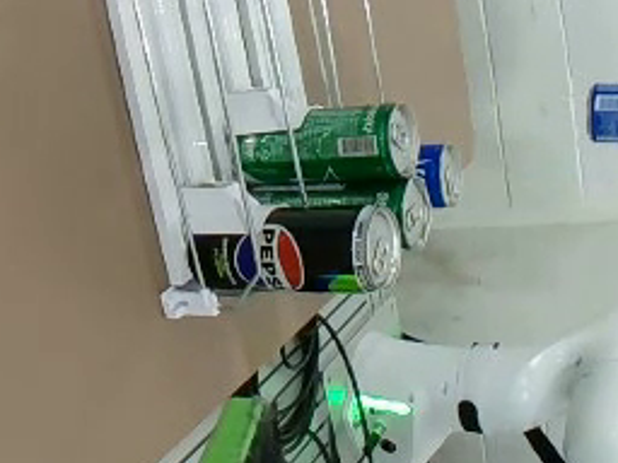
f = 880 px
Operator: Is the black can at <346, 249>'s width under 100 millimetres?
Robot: yes
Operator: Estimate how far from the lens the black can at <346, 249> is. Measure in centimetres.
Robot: 52.3
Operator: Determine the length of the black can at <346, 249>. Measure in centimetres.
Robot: 13.6
